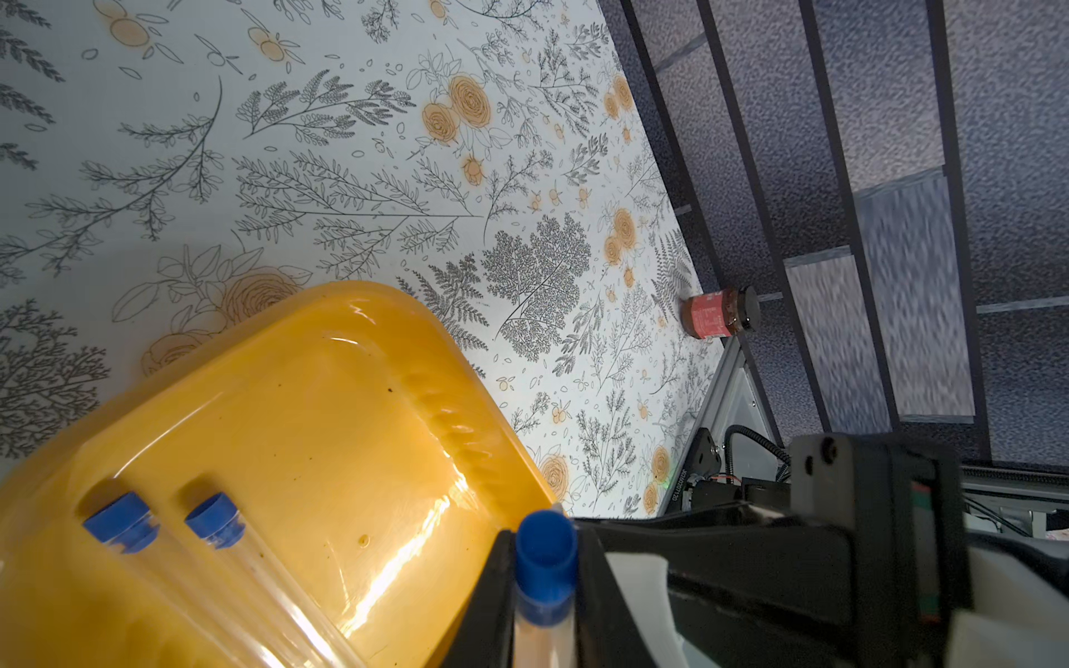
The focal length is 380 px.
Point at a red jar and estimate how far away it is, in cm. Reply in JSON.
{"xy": [718, 314], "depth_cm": 47.4}
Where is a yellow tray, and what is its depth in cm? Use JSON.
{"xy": [328, 411], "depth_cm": 20.9}
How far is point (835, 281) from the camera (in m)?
0.530
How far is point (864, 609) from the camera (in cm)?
9.8
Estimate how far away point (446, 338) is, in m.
0.191
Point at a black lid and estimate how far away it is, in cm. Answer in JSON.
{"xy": [748, 295], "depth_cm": 46.2}
